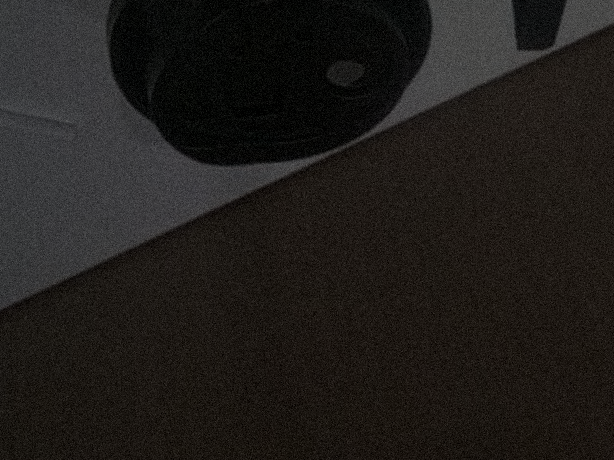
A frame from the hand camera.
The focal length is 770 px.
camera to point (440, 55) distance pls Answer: 38.0 centimeters.
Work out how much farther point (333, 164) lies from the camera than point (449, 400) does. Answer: 8.3 centimeters.
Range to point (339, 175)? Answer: 43.8 centimeters.
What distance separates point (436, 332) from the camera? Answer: 37.5 centimeters.
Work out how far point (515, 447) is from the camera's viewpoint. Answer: 33.6 centimeters.
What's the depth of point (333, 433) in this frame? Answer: 38.6 centimeters.
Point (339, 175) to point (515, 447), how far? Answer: 17.9 centimeters.
